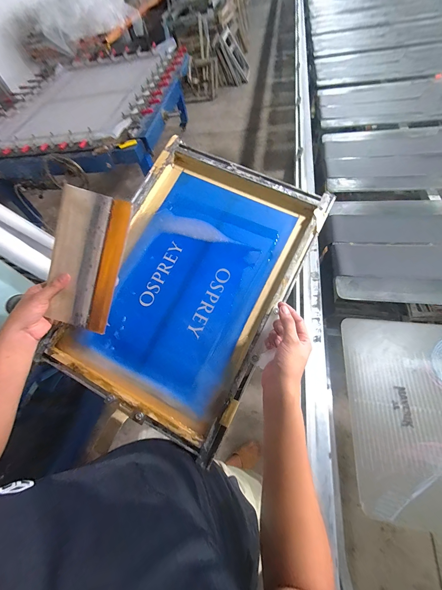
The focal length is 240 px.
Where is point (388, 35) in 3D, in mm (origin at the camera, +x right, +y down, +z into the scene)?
(1054, -1630, 1523)

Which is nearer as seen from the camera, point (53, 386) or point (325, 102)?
point (53, 386)

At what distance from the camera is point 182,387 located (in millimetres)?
469

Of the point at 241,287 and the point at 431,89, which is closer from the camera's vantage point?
the point at 241,287

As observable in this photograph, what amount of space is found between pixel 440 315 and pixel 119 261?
1295mm

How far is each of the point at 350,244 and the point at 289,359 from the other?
2.170ft

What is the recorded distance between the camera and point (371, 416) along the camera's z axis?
57.5cm

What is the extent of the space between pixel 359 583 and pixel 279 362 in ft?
4.119

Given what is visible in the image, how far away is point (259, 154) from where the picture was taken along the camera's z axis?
7.925 ft

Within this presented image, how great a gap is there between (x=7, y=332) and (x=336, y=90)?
74.15 inches

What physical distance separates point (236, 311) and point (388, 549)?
4.113 feet

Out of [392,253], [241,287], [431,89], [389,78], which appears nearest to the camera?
[241,287]

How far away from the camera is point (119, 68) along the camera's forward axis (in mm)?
2066

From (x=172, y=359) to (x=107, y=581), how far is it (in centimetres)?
32.1

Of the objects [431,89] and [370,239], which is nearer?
[370,239]

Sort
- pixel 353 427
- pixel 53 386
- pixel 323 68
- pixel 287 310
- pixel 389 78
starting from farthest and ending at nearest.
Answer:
pixel 323 68 → pixel 389 78 → pixel 53 386 → pixel 353 427 → pixel 287 310

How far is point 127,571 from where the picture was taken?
18.4cm

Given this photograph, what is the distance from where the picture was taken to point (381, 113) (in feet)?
3.941

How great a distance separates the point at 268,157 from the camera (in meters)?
2.326

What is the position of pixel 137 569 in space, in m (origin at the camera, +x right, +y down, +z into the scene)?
(-0.065, 0.212, 0.187)

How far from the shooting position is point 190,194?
0.563 m

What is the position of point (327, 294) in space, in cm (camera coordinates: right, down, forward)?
(38.0, -0.1, 86.8)

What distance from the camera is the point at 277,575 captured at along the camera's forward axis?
10.85 inches
